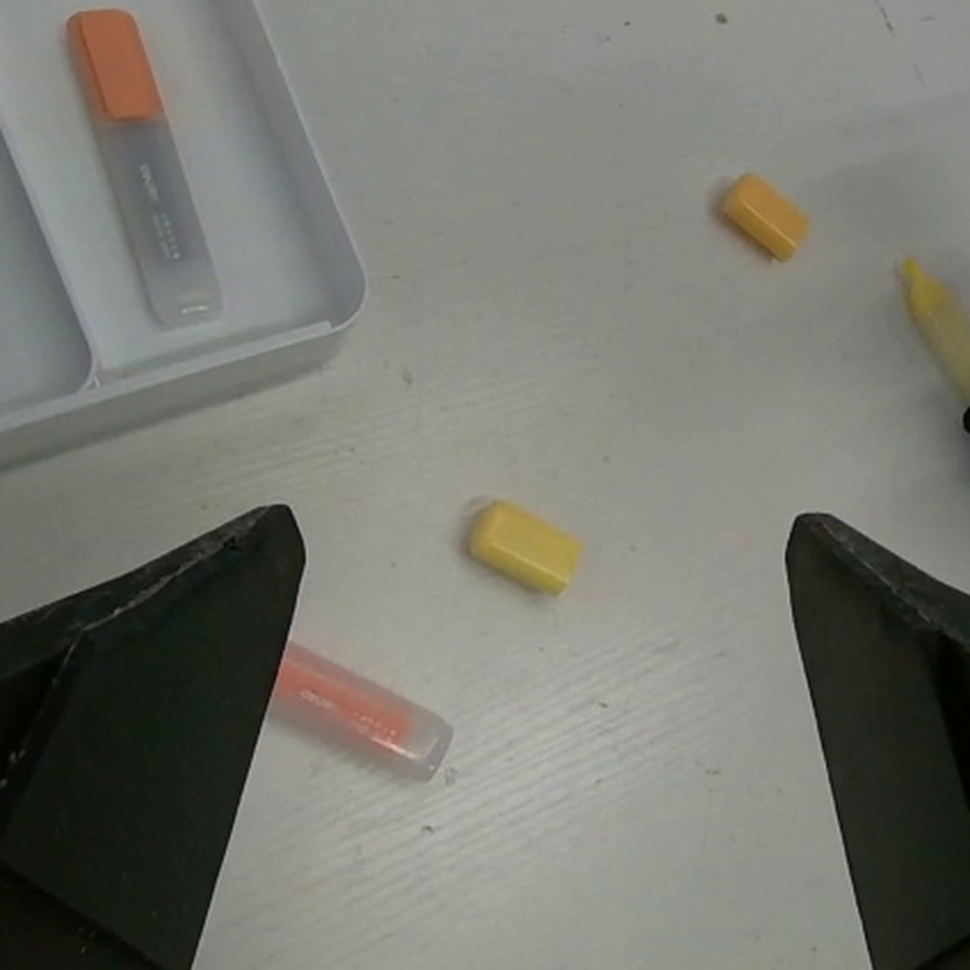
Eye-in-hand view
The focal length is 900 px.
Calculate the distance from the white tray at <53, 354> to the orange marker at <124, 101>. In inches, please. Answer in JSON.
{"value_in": 3.6}
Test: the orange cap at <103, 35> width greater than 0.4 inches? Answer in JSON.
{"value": true}
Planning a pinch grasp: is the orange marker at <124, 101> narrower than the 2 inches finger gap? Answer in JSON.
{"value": true}
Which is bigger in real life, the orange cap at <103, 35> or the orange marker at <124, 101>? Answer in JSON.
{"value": "orange marker"}
